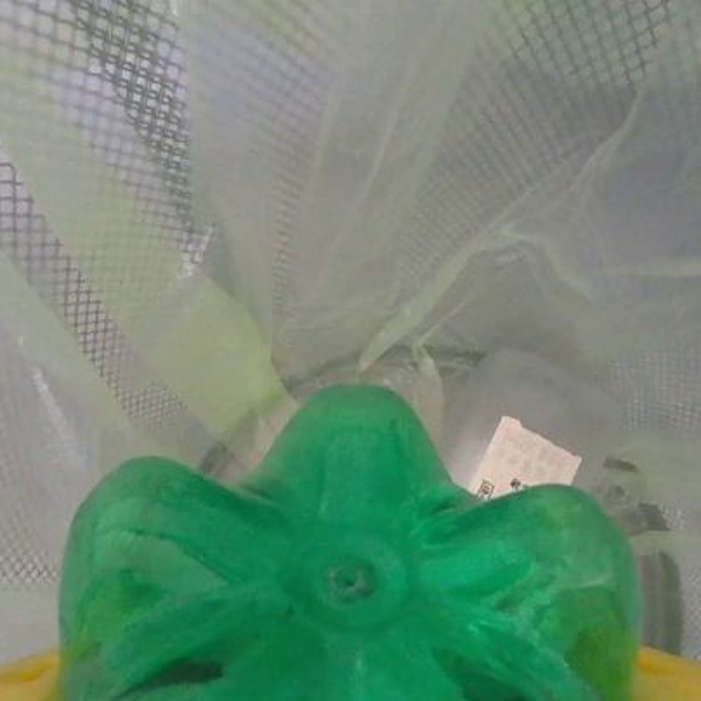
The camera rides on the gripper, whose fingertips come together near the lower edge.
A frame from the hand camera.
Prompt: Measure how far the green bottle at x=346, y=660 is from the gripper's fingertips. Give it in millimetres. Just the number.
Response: 31

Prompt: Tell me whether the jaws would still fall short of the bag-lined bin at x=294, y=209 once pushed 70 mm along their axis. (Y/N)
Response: Y

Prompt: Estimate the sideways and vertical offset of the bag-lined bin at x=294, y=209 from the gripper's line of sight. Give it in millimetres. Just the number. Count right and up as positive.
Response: [-10, 46]

